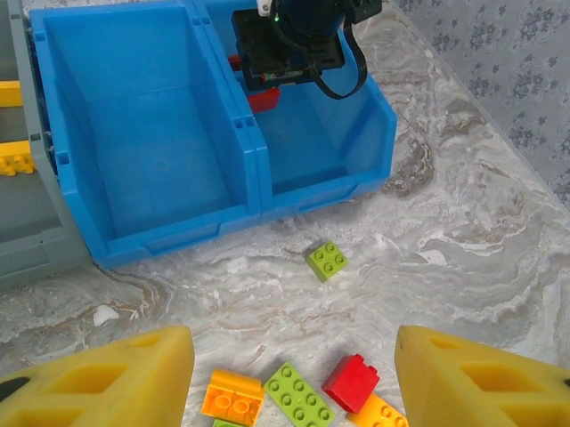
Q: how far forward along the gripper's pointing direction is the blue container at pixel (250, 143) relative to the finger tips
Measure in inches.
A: Around 9.1 inches
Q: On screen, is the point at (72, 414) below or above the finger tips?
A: Below
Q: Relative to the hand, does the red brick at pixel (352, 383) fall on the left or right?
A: Right
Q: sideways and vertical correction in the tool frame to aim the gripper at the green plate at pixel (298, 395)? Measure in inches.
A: 0.2 inches to the right, then 8.2 inches down
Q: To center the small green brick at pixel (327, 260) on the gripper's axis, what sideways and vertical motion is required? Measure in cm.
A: 3.6 centimetres to the right, then 13.2 centimetres down
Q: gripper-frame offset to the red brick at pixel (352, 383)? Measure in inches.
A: 2.1 inches to the right, then 7.9 inches down, then 5.8 inches forward
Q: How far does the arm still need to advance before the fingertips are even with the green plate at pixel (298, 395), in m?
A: Around 0.142 metres
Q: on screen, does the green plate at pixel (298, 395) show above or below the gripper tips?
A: Below
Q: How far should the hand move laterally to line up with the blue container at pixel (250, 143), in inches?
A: 1.5 inches to the left
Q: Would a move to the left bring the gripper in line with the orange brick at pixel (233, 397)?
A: Yep
